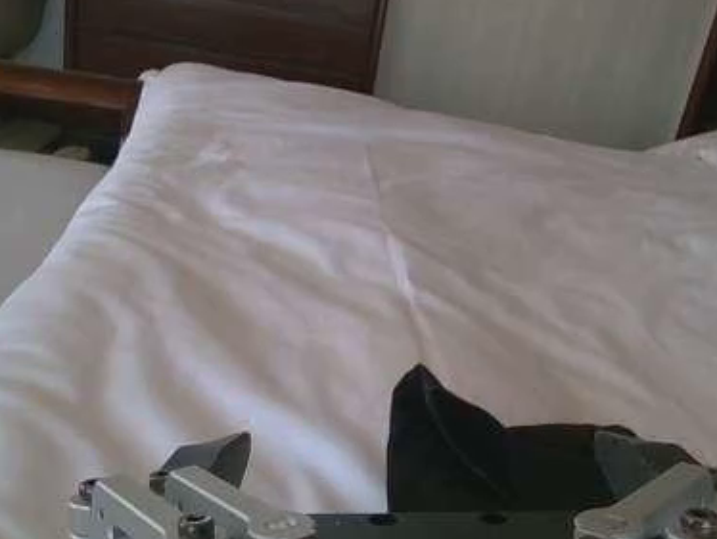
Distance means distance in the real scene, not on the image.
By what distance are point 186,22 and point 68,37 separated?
425 millimetres

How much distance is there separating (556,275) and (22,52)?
2.886m

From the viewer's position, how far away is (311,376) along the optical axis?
1.553ft

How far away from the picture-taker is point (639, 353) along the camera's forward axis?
0.594 meters

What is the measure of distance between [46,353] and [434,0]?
10.288 ft

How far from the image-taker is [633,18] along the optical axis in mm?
3413

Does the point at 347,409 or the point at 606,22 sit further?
the point at 606,22

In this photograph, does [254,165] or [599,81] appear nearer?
[254,165]

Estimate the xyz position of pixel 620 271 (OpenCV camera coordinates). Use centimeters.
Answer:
(27.0, 0.2, 76.9)

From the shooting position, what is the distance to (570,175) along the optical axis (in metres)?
1.120

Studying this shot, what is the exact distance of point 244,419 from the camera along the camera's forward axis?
1.397 feet

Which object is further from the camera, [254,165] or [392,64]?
[392,64]

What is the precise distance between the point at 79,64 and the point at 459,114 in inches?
64.61

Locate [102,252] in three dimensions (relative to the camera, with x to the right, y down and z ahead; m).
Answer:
(-0.205, -0.014, 0.614)

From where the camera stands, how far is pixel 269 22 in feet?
9.182

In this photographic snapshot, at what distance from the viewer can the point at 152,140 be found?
97.7cm

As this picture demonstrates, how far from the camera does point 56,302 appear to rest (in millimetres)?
519

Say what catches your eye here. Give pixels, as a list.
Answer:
- shirt [505,459]
